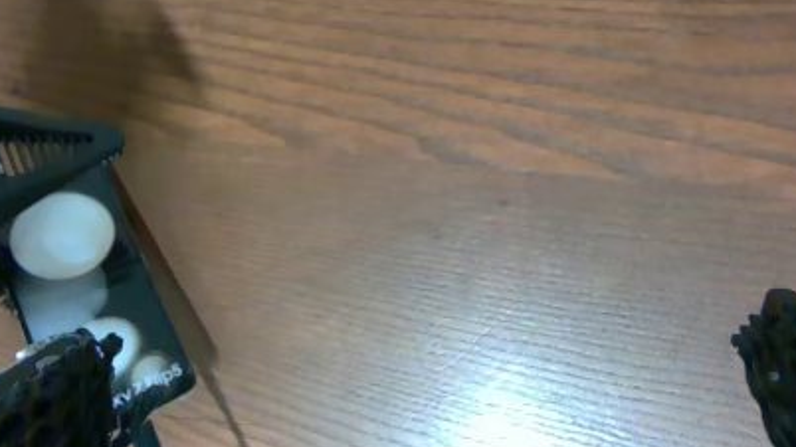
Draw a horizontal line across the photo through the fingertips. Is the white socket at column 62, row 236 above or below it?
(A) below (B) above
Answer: B
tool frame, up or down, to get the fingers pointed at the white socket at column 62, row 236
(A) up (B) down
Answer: B
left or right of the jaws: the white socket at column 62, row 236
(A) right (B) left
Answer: B
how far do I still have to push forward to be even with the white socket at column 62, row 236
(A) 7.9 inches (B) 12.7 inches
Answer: A
